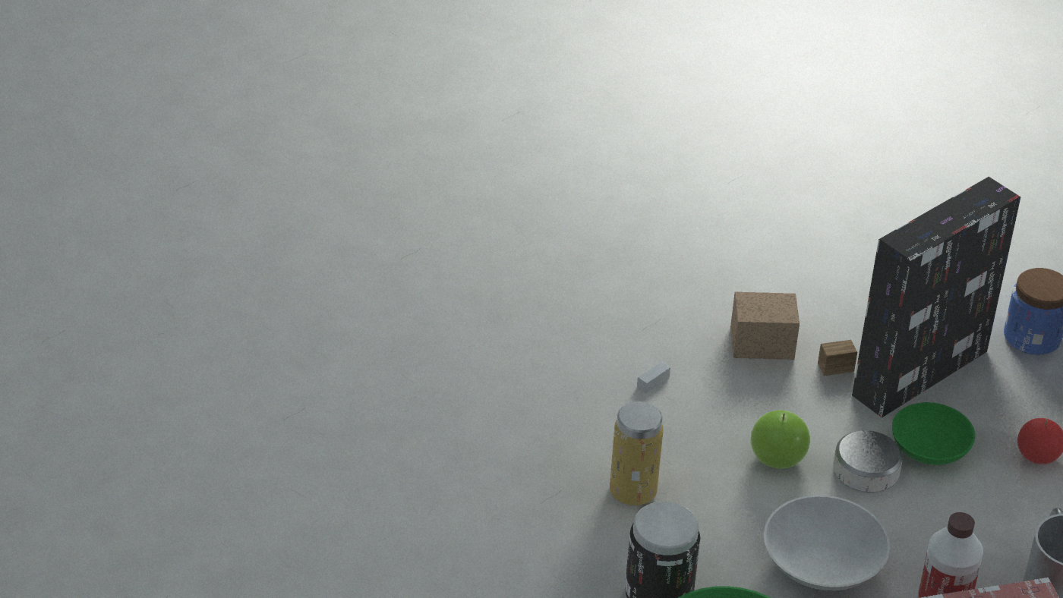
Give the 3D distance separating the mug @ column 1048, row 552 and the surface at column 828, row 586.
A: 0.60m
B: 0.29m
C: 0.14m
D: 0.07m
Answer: B
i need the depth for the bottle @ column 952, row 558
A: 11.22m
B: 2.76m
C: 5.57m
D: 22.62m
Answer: B
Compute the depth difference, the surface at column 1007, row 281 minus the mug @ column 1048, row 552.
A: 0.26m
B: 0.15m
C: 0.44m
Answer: C
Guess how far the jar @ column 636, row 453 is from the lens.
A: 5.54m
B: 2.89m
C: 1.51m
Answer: B
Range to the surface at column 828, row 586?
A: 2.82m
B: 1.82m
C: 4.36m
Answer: A
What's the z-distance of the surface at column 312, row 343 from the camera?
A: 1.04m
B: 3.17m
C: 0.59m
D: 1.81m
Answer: B
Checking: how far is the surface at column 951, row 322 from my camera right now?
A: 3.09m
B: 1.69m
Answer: A
